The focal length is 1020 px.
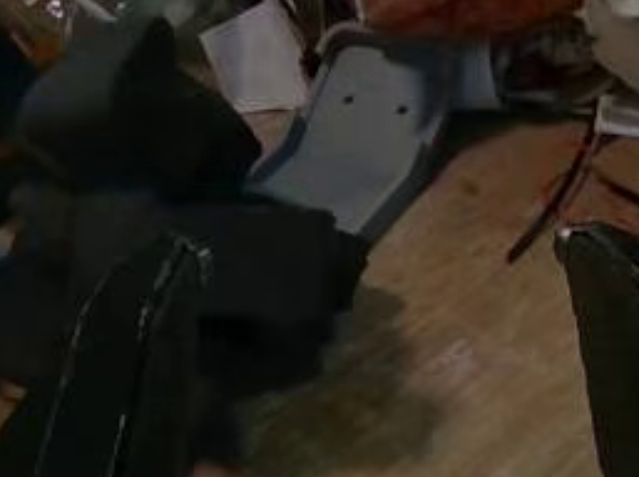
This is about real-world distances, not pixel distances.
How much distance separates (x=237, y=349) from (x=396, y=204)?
0.074 meters

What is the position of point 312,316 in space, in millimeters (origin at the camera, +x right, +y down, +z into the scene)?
(-1, 16, 221)

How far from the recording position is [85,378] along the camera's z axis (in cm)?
8.1

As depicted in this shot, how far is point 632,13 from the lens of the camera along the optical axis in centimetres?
27.2

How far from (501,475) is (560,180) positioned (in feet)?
0.357

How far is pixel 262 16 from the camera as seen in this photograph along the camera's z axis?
13.48 inches

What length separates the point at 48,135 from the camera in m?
0.219

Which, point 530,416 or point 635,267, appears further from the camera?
point 530,416

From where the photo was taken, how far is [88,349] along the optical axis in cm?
8.5

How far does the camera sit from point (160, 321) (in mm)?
89

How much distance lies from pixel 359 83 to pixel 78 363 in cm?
24.8

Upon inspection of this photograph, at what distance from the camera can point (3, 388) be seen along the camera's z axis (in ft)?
0.824

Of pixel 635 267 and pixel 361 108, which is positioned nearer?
pixel 635 267

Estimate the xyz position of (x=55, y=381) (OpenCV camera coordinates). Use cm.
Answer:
(-2.1, 1.1, 8.2)

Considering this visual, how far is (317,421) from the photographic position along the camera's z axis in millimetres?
239

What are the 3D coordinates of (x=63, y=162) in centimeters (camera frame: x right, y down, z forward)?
(-5.7, -1.7, 22.3)

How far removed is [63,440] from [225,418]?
0.169 m

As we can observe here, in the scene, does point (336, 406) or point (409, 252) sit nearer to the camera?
point (336, 406)

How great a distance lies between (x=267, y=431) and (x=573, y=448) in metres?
0.067

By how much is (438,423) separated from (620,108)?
124 mm

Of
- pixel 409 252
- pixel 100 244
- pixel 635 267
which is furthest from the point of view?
pixel 409 252

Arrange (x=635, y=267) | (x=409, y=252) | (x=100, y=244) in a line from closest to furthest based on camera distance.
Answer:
(x=635, y=267)
(x=100, y=244)
(x=409, y=252)

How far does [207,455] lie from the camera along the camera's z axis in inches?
9.22
